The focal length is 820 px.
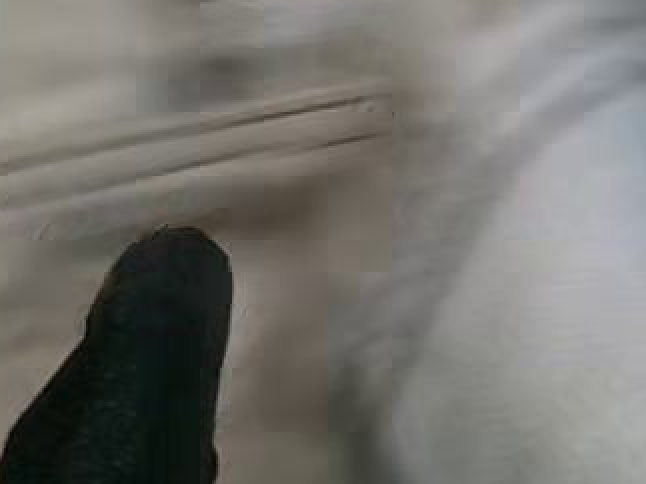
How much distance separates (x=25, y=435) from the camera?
0.228 ft

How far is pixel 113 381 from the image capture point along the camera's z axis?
6.8cm

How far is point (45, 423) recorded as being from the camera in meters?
0.068

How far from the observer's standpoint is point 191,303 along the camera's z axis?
8.2cm

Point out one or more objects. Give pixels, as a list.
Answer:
- white jeans [563, 331]
